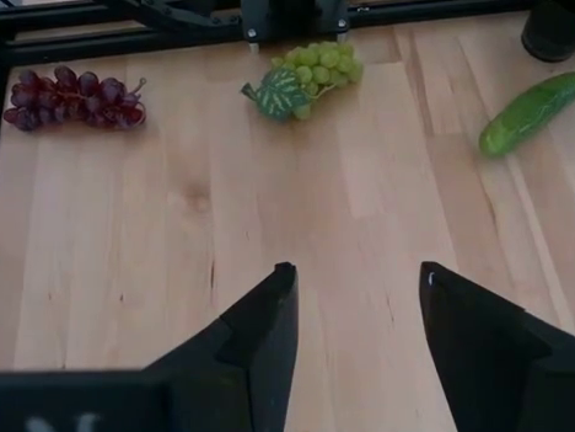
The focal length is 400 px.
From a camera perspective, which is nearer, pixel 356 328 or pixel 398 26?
pixel 356 328

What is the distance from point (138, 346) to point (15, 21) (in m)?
0.428

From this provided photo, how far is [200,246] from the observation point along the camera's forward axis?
406 mm

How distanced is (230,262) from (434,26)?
1.262 feet

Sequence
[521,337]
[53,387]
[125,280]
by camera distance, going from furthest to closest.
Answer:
[125,280]
[521,337]
[53,387]

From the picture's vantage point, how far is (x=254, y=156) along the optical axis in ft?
1.437

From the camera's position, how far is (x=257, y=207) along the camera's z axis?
417 millimetres

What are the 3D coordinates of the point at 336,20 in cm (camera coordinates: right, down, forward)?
(5.8, -23.2, 46.7)

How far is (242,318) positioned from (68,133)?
1.545 ft

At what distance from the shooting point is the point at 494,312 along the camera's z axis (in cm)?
7.3

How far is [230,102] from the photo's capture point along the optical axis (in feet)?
1.526

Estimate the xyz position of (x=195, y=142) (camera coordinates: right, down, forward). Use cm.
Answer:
(-10.1, -8.2, 44.9)

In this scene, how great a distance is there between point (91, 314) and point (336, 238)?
0.807ft

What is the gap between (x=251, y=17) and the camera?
472 millimetres

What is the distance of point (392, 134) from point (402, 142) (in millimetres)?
14

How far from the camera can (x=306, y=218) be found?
0.409 metres

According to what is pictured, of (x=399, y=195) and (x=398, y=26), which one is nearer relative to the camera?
(x=399, y=195)

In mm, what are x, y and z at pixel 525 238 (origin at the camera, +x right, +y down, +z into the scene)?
(241, 22, 384)

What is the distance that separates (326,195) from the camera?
417 mm

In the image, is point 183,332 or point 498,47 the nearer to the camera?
point 183,332

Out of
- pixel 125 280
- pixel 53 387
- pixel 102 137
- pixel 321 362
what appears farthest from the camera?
pixel 102 137

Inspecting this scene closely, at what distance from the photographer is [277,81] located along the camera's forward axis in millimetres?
413

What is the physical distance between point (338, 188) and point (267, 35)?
0.203m
